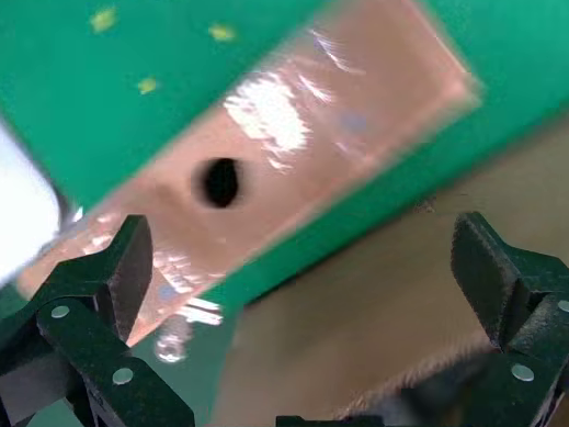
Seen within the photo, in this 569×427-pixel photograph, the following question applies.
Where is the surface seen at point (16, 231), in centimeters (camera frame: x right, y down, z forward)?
(-23.3, 1.5, 40.9)

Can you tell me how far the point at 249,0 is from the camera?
332 mm

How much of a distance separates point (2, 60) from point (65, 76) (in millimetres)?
50

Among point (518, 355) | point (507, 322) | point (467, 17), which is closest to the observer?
point (518, 355)

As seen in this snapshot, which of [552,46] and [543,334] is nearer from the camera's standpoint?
[543,334]

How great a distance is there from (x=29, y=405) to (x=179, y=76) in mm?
296

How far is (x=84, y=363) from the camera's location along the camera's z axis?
8.6 cm

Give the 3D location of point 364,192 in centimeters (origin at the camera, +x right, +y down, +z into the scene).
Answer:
(6.2, -1.6, 37.7)

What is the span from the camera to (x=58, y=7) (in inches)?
13.49

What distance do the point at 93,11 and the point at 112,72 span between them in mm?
45

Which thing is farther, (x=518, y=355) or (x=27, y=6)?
(x=27, y=6)

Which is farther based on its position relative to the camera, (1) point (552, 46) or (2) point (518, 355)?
(1) point (552, 46)

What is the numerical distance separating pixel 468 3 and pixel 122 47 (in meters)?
0.25

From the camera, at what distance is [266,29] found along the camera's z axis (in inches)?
13.32

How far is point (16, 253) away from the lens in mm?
417

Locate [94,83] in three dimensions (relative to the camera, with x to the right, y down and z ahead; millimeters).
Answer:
(-146, -99, 360)

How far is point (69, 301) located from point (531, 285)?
0.10 m

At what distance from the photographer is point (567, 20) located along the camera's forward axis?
323 millimetres

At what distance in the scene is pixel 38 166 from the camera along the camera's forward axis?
38.6cm

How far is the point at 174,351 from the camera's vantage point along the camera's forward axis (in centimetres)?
44.2

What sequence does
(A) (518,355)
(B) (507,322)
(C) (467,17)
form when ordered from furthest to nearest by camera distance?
1. (C) (467,17)
2. (B) (507,322)
3. (A) (518,355)

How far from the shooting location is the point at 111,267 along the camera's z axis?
0.389ft

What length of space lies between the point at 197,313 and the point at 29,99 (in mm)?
225
